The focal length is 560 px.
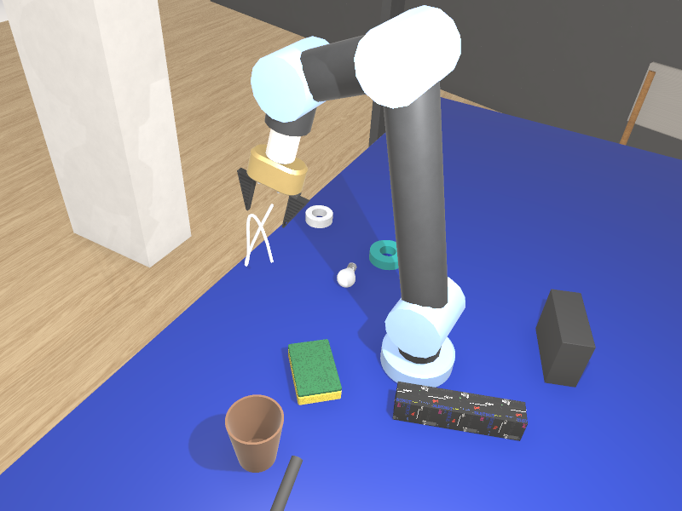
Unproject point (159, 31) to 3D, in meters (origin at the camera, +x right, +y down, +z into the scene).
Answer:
(-0.649, -0.805, 2.015)

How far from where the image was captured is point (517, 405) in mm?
802

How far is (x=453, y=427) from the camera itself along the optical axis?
811mm

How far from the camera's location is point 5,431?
1.786 m

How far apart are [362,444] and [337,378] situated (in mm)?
105

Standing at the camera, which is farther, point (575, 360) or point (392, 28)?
point (575, 360)

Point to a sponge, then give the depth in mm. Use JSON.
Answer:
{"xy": [314, 371], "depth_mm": 852}

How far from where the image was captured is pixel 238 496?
722 millimetres

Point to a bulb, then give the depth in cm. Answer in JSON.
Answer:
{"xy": [347, 276], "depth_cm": 101.8}

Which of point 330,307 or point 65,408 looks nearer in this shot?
point 330,307

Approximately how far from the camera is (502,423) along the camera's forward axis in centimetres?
78.8

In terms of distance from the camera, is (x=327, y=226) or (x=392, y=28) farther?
(x=327, y=226)

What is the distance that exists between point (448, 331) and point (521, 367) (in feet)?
0.609

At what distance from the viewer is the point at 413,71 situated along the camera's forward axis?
1.951 feet

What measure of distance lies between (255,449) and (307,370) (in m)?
0.178

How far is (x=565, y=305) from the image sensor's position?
89.4 centimetres

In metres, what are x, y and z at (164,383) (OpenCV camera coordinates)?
(-0.268, 0.194, 0.851)

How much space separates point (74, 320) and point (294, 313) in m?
1.525

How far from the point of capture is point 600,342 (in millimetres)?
966
